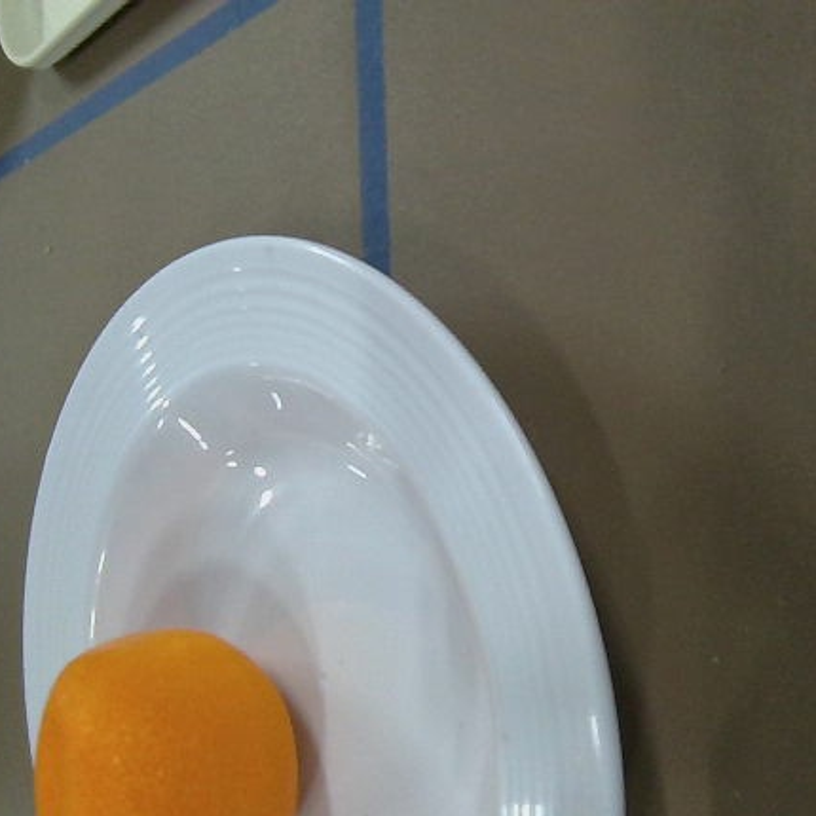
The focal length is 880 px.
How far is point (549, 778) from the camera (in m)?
0.15
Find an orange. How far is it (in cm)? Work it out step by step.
Pixel: (166, 786)
Opposite edges: (37, 770), (296, 770)
Span in the image = 296 - 37 = 259 px
Actual span ~ 6.0 cm
Depth = focal length * actual span / span in the image = 880 * 6.0 / 259 = 20.4 cm
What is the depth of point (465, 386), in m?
0.16
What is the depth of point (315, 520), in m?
0.23
